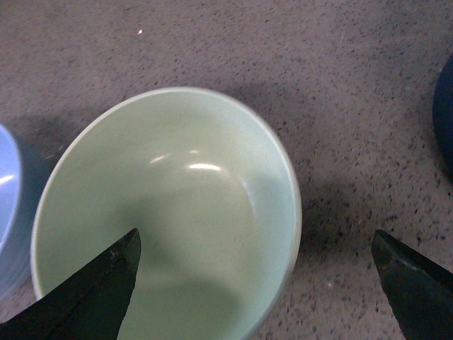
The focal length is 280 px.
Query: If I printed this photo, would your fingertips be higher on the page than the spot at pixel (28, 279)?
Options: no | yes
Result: yes
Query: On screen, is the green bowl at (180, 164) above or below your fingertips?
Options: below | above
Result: above
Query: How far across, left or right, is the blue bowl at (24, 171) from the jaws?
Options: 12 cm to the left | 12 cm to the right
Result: 12 cm to the left
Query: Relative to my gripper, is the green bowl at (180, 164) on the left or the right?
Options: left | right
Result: left
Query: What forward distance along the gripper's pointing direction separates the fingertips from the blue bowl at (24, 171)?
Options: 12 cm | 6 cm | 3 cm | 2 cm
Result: 6 cm
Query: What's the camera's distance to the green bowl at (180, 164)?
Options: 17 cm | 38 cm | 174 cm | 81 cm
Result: 17 cm
